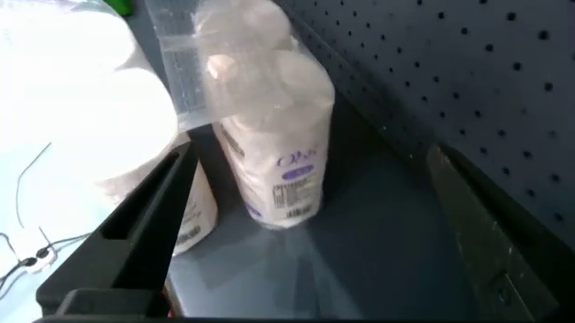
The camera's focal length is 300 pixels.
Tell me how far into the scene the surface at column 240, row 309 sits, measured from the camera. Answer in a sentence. The estimated depth of the surface at column 240, row 309 from the camera is 25.8 cm.
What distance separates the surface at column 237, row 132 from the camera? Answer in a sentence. The distance between the camera and the surface at column 237, row 132 comes out to 18.8 cm.
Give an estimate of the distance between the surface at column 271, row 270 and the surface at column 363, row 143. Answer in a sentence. The estimated distance from the surface at column 363, row 143 to the surface at column 271, row 270 is 18.8 cm.
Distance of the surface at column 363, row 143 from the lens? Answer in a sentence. The scene depth at the surface at column 363, row 143 is 37.1 cm.
